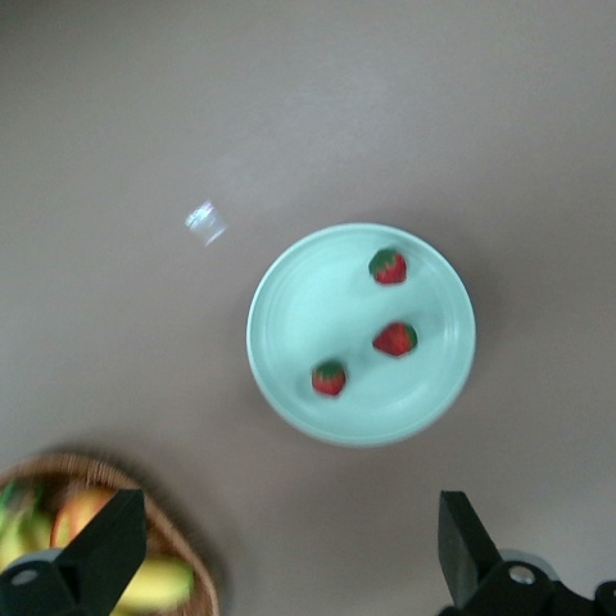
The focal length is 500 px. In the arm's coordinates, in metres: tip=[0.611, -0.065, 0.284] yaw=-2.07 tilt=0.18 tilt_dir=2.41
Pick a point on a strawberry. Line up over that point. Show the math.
Strawberry: at (388, 266)
Where the gripper would land: (326, 299)
Gap right in the picture ≈ 0.052 m
Gap up in the picture ≈ 0.034 m
Picture right, in the arm's axes = (cos(yaw), sin(yaw)) = (cos(-2.07), sin(-2.07)) = (-0.479, -0.878)
Picture up, in the arm's axes = (-sin(yaw), cos(yaw)) = (0.878, -0.479)
Move = gap right × picture right + gap up × picture up = 0.052 × (-0.479, -0.878) + 0.034 × (0.878, -0.479) = (0.005, -0.062) m
New position = tip + move = (0.611, -0.065) + (0.005, -0.062) = (0.616, -0.127) m
Distance to move = √(0.005² + (-0.062)²) = 0.062 m
Lined up before moving (within 0.02 m)? 0.062 ≥ 0.02, so no
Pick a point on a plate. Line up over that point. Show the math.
Plate: at (318, 308)
Where the gripper would land: (326, 299)
Gap right in the picture ≈ -0.007 m
Gap up in the picture ≈ -0.008 m
Picture right, in the arm's axes = (cos(yaw), sin(yaw)) = (cos(-2.07), sin(-2.07)) = (-0.479, -0.878)
Picture up, in the arm's axes = (-sin(yaw), cos(yaw)) = (0.878, -0.479)
Move = gap right × picture right + gap up × picture up = -0.007 × (-0.479, -0.878) + (-0.008) × (0.878, -0.479) = (-0.004, 0.010) m
New position = tip + move = (0.611, -0.065) + (-0.004, 0.010) = (0.607, -0.055) m
Distance to move = √((-0.004)² + 0.010²) = 0.011 m
Lined up before moving (within 0.02 m)? 0.011 < 0.02, so yes
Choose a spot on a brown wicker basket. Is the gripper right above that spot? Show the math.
Brown wicker basket: at (66, 474)
Where the gripper would land: (326, 299)
Gap right in the picture ≈ -0.252 m
Gap up in the picture ≈ -0.161 m
Picture right, in the arm's axes = (cos(yaw), sin(yaw)) = (cos(-2.07), sin(-2.07)) = (-0.479, -0.878)
Picture up, in the arm's axes = (-sin(yaw), cos(yaw)) = (0.878, -0.479)
Move = gap right × picture right + gap up × picture up = -0.252 × (-0.479, -0.878) + (-0.161) × (0.878, -0.479) = (-0.021, 0.298) m
New position = tip + move = (0.611, -0.065) + (-0.021, 0.298) = (0.590, 0.233) m
Distance to move = √((-0.021)² + 0.298²) = 0.299 m
Lined up (within 0.02 m)? 0.299 ≥ 0.02, so no
